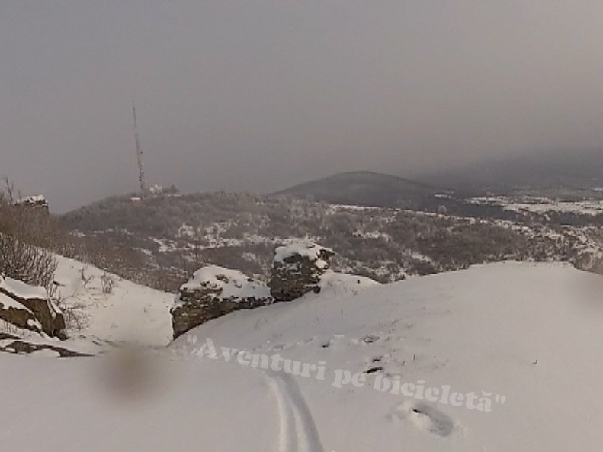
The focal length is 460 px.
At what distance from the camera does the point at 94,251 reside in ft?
130

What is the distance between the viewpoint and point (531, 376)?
6.12 metres

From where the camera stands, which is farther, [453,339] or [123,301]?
[123,301]

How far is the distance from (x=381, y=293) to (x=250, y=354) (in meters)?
4.38

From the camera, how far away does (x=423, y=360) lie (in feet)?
22.8

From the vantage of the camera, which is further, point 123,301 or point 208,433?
point 123,301

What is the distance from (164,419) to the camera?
15.5 ft

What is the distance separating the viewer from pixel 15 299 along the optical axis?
10.6m

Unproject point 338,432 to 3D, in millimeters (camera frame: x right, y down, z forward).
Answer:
(372, 2176, 4802)

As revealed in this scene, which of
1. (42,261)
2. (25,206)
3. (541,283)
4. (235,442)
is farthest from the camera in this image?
(25,206)

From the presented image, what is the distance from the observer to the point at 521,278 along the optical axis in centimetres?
1152

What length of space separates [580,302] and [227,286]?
10.9 metres

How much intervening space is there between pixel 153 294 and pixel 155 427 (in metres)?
22.3

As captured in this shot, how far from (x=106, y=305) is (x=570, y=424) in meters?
20.2

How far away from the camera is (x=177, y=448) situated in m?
4.08

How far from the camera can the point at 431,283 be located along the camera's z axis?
12.2 metres

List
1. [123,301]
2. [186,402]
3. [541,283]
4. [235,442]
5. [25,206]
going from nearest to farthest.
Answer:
[235,442]
[186,402]
[541,283]
[123,301]
[25,206]

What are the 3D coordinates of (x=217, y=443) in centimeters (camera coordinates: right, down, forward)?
(-81, 210, 430)

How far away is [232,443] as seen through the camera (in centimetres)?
434

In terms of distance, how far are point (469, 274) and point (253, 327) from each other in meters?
6.44

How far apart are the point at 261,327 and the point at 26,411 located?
9.59 meters

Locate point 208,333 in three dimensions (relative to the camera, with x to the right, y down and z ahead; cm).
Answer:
(-311, 358, 1485)

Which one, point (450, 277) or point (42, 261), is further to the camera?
point (42, 261)
